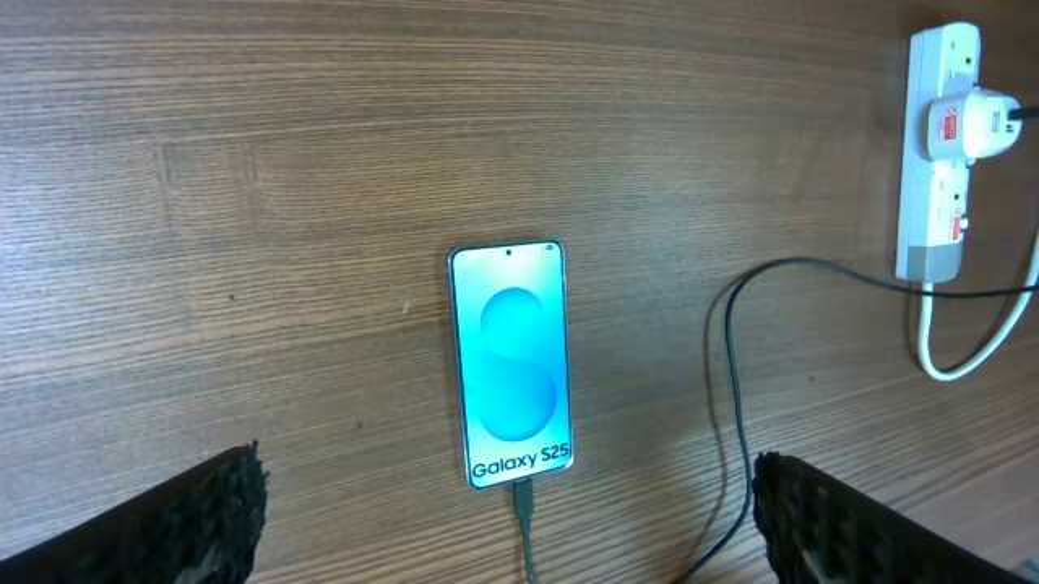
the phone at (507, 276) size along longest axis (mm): 143
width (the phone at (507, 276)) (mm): 68
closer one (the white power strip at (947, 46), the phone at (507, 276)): phone
